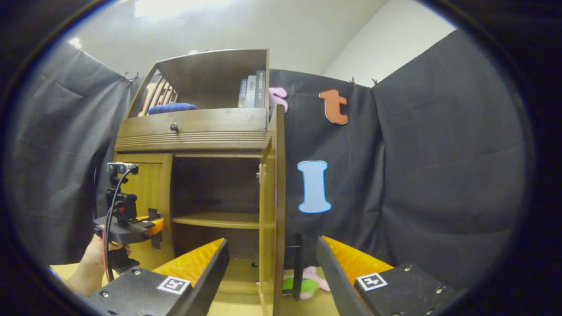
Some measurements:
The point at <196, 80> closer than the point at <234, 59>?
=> no
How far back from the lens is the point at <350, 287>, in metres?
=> 0.062 m
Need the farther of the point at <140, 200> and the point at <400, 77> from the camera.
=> the point at <400, 77>
